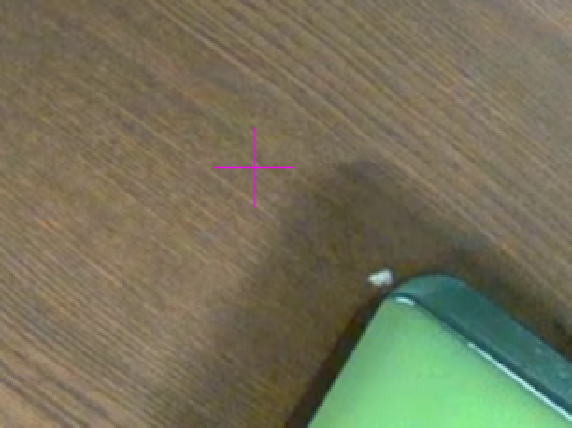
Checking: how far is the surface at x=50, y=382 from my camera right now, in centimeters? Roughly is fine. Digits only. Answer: 30
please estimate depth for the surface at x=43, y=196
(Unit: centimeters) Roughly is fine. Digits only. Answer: 31
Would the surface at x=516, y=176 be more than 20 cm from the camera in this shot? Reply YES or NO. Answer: YES
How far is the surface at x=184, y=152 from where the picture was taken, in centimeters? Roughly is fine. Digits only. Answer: 33
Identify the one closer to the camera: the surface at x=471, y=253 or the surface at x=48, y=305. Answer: surface at x=48, y=305
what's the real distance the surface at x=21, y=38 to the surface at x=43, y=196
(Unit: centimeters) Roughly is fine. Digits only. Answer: 7
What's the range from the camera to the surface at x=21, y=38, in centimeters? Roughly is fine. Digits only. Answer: 32
